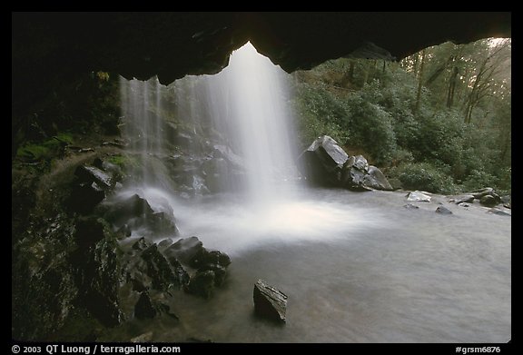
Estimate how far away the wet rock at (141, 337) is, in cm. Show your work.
Edge pixels: (130, 341), (152, 335)
Real size ≈ 31.4 cm
Size in pixels = √((152 − 130)² + (341 − 335)²) = 23 px
Focal length ≈ 290 px
Depth = focal length × real size / size in pixels = 290 × 31.4 / 23 = 395.9 cm
